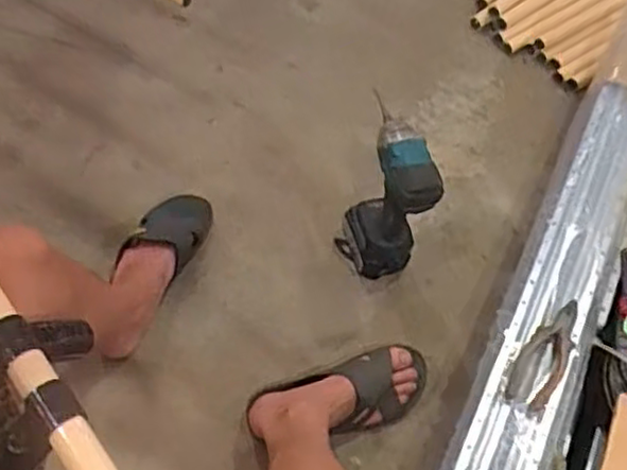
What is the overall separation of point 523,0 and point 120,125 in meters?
0.837

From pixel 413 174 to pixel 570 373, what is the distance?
12.19 inches

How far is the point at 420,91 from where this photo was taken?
1.394 m

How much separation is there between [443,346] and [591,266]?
22.2 centimetres

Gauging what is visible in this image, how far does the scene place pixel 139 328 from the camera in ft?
3.355

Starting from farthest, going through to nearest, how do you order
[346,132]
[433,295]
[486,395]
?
[346,132] → [433,295] → [486,395]

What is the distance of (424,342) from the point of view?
106.6 centimetres

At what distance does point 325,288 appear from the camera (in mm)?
1142

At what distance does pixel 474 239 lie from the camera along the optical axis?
123.2 centimetres

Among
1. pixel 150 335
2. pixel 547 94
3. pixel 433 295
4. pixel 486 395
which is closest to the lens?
pixel 486 395

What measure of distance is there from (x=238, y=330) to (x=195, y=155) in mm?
291

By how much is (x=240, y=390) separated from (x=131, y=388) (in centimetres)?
14.6

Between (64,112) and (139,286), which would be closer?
(139,286)

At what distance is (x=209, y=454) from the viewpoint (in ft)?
3.207

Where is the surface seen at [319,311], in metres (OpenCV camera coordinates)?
(0.009, 0.112, 1.120)

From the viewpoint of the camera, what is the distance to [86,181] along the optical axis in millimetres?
1168

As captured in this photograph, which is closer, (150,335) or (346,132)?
(150,335)

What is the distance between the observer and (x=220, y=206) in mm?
1160

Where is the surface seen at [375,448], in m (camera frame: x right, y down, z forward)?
(0.079, 0.275, 0.992)

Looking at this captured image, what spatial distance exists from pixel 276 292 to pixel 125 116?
1.251ft

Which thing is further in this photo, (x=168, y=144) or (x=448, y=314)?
(x=168, y=144)

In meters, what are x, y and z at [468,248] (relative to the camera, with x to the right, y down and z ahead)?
(0.244, 0.022, 1.217)

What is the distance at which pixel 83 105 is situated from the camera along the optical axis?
120.1 cm
